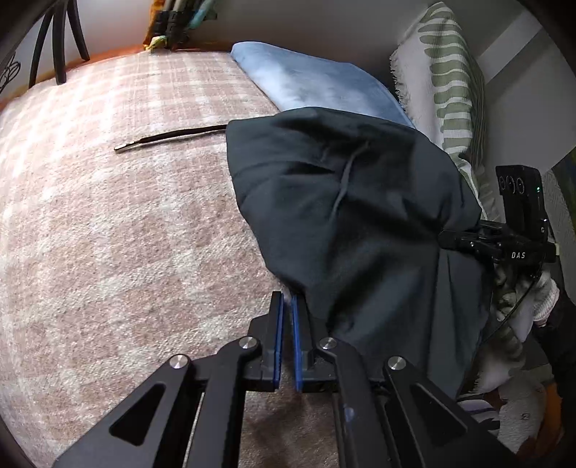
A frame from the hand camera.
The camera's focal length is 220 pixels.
point (421,104) depth beyond the black drawstring @ (170,134): 274 mm
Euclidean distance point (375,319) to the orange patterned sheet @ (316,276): No orange patterned sheet visible
pink-beige plaid blanket position in the image: (107,230)
dark grey pants position in the image: (353,222)
depth of point (119,224): 106 mm
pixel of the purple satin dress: Purple satin dress not found
